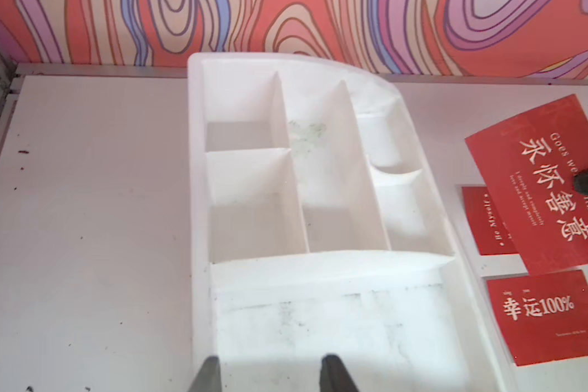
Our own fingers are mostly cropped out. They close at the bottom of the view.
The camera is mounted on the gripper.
the white organizer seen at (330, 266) side relative to gripper (left/right):
right
left/right shift for the card seen at (567, 229) (centimetres):
right: 26.9
the white organizer distance along gripper axis (centimetres):
10.6
